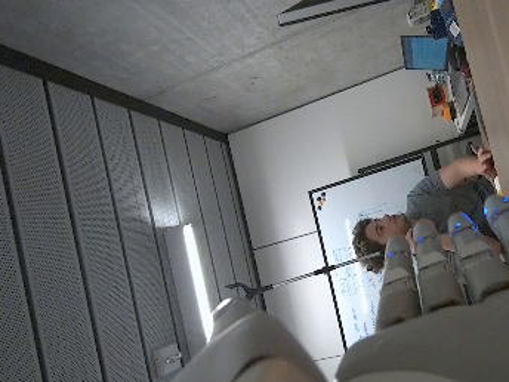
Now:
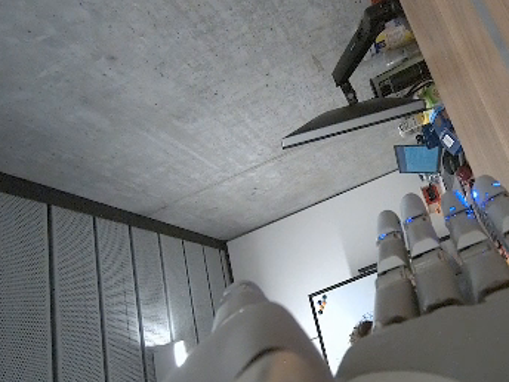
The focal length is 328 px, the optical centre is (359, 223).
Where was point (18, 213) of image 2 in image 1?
[15, 88]
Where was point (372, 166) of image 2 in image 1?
[377, 61]
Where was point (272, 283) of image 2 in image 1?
[273, 179]
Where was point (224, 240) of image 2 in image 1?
[225, 133]
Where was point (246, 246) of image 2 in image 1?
[247, 140]
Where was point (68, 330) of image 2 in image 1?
[83, 206]
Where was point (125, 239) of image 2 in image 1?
[125, 123]
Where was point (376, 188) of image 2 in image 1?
[381, 86]
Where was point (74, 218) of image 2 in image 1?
[73, 97]
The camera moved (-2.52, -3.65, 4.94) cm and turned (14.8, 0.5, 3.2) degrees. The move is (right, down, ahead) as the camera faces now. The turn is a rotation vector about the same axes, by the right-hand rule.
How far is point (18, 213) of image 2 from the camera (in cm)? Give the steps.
In image 1: (15, 88)
Lens distortion: small, but non-square pixels can throw off triangulation
Depth ≈ 135.5 cm
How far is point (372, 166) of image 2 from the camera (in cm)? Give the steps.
In image 1: (377, 61)
Lens distortion: small, but non-square pixels can throw off triangulation
Depth ≈ 231.9 cm
